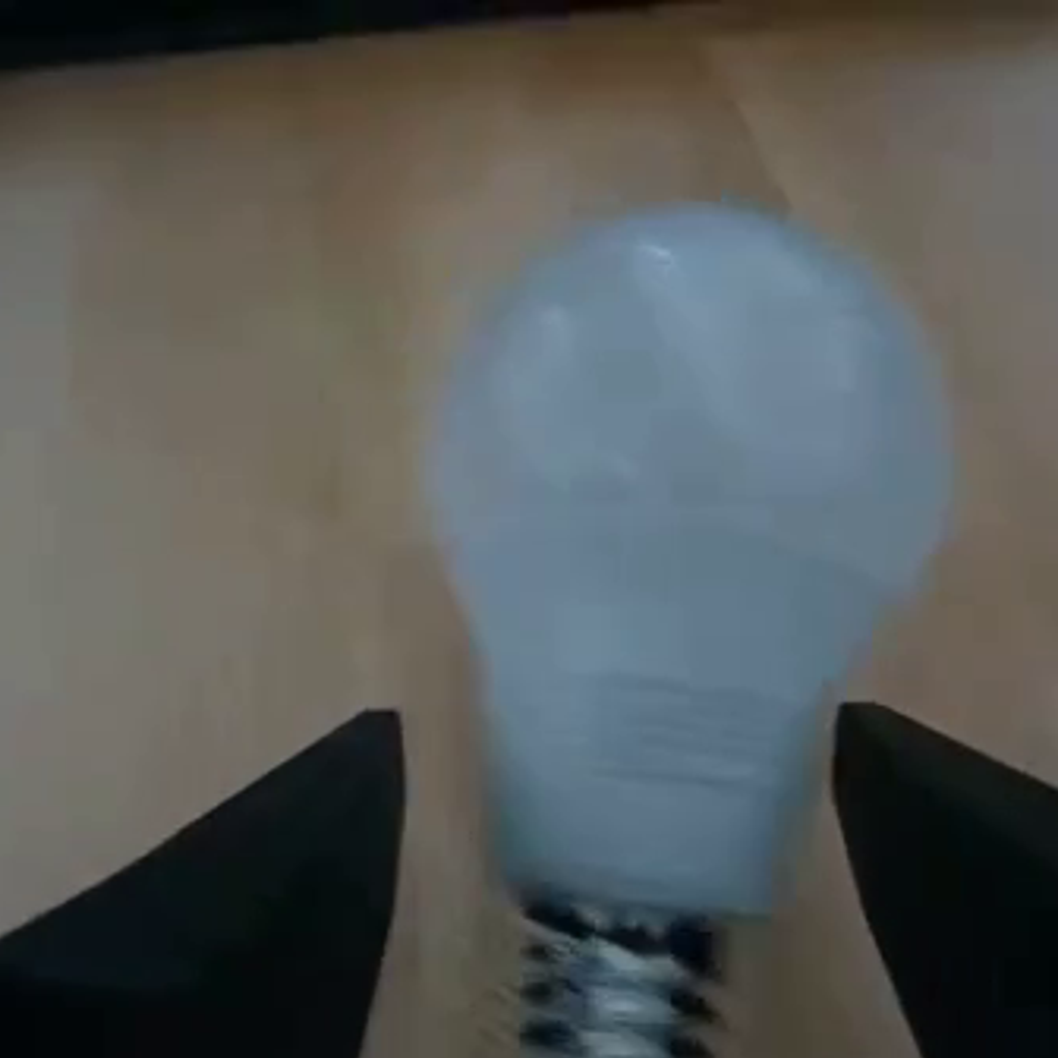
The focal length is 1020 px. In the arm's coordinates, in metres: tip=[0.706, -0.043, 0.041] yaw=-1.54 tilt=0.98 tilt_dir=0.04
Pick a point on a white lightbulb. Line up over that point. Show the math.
White lightbulb: pixel (691, 442)
Going straight down, the gripper lands at: (620, 753)
Gap right in the image ≈ 0.007 m
Gap up in the image ≈ 0.022 m
Image right, in the arm's axes = (cos(yaw), sin(yaw)) = (cos(-1.54), sin(-1.54)) = (0.031, -1.000)
Image up, in the arm's axes = (-sin(yaw), cos(yaw)) = (1.000, 0.031)
Move = gap right × image right + gap up × image up = 0.007 × (0.031, -1.000) + 0.022 × (1.000, 0.031) = (0.022, -0.006) m
New position = tip + move = (0.706, -0.043) + (0.022, -0.006) = (0.728, -0.049) m
Distance to move = √(0.022² + (-0.006)²) = 0.023 m
Already lined up (within 0.02 m)? 0.023 ≥ 0.02, so no
